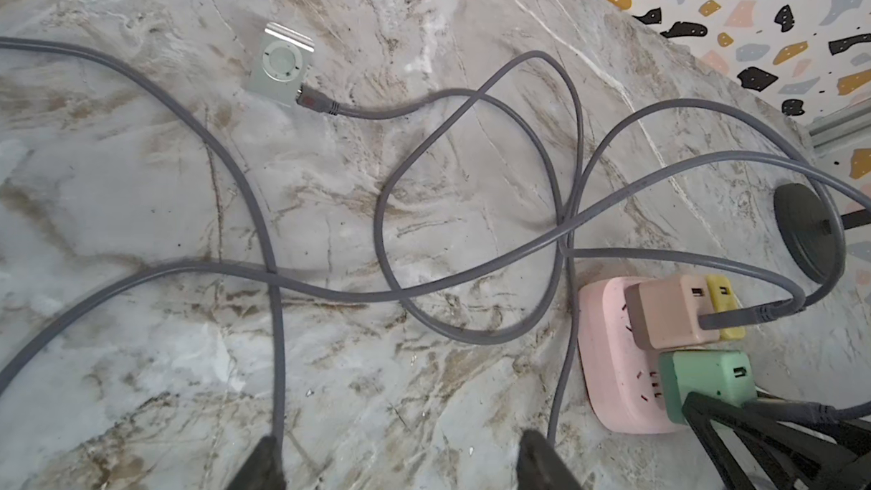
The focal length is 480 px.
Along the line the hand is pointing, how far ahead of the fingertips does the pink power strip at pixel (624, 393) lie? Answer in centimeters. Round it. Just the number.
16
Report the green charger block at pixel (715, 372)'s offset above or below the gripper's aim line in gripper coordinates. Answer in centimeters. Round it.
13 down
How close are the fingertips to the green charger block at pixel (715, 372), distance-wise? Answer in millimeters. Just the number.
268
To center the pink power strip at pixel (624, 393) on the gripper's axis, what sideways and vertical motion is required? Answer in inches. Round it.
6 to the right, 6 down
